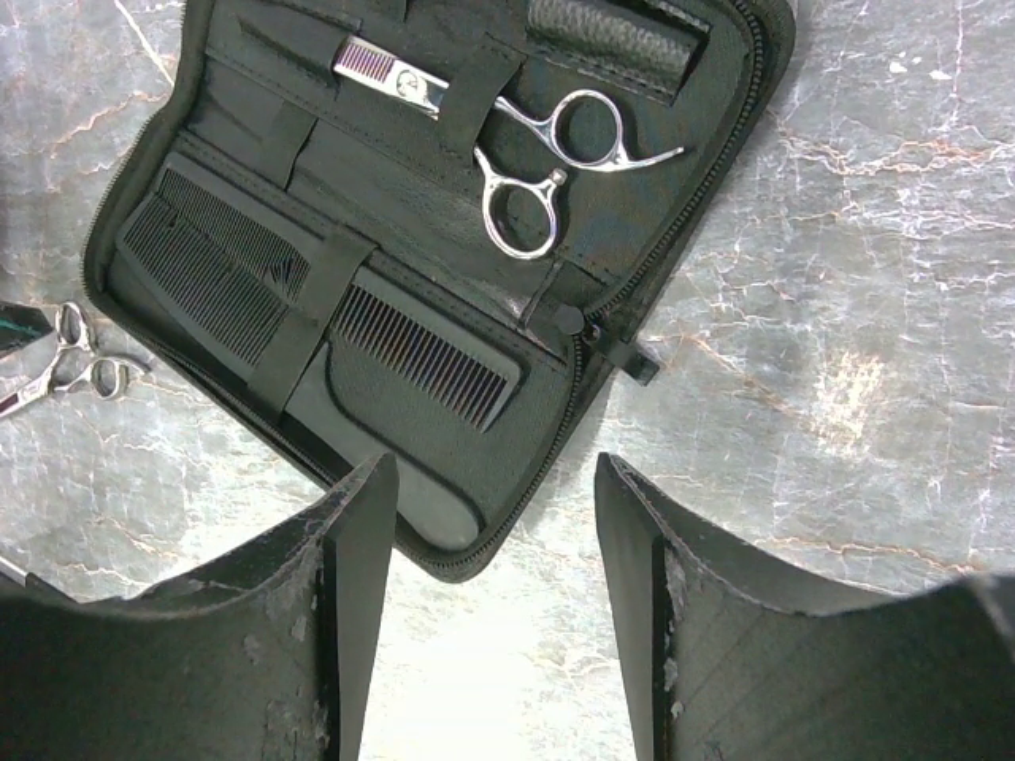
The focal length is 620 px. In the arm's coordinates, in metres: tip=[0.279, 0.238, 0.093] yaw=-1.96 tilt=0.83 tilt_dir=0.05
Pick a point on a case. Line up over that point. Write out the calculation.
Case: pixel (291, 244)
Where the gripper would land: (582, 417)
Error right in the picture ~ -0.118 m
Error up in the picture ~ 0.062 m
Picture right, in the arm's axes = (cos(yaw), sin(yaw)) = (cos(-1.96), sin(-1.96)) = (-0.379, -0.925)
Picture up, in the arm's axes = (-sin(yaw), cos(yaw)) = (0.925, -0.379)
Move = error right * picture right + error up * picture up = -0.118 * (-0.379, -0.925) + 0.062 * (0.925, -0.379) = (0.102, 0.086) m
New position = tip + move = (0.279, 0.238) + (0.102, 0.086) = (0.381, 0.324) m
Length of the move = sqrt(0.102**2 + 0.086**2) = 0.133 m
Lined up already (within 0.02 m)? 0.133 >= 0.02, so no
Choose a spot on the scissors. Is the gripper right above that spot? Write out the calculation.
Scissors: pixel (368, 64)
Where the gripper would land: (582, 417)
Error right in the picture ~ -0.077 m
Error up in the picture ~ 0.123 m
Picture right, in the arm's axes = (cos(yaw), sin(yaw)) = (cos(-1.96), sin(-1.96)) = (-0.379, -0.925)
Picture up, in the arm's axes = (-sin(yaw), cos(yaw)) = (0.925, -0.379)
Move = error right * picture right + error up * picture up = -0.077 * (-0.379, -0.925) + 0.123 * (0.925, -0.379) = (0.143, 0.025) m
New position = tip + move = (0.279, 0.238) + (0.143, 0.025) = (0.422, 0.263) m
Length of the move = sqrt(0.143**2 + 0.025**2) = 0.145 m
Lined up (within 0.02 m)? 0.145 >= 0.02, so no
